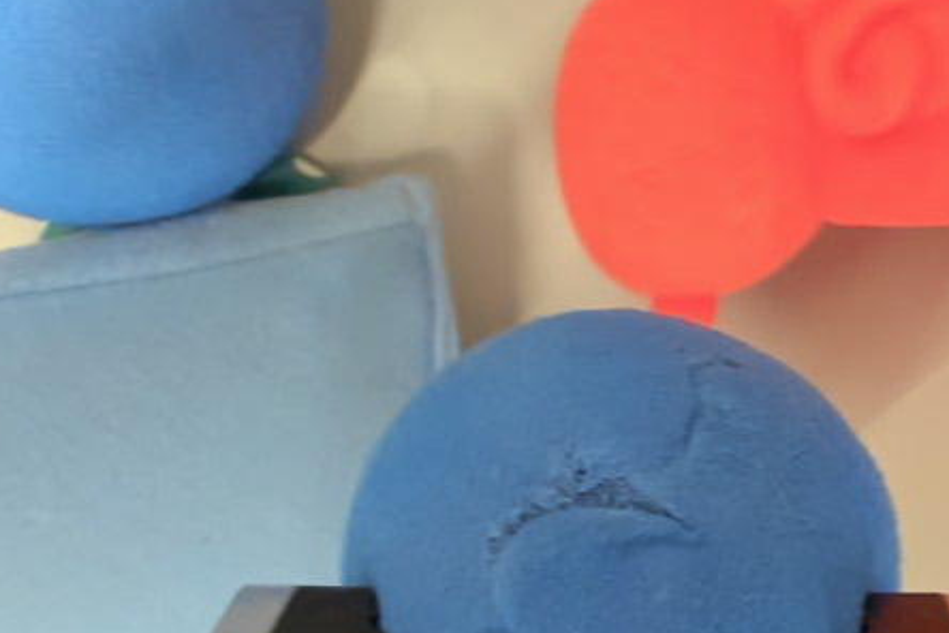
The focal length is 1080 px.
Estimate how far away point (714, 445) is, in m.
0.099
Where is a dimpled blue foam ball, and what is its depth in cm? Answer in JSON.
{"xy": [623, 533], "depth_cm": 9.5}
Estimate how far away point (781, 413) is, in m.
0.105
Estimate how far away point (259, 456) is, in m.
0.150
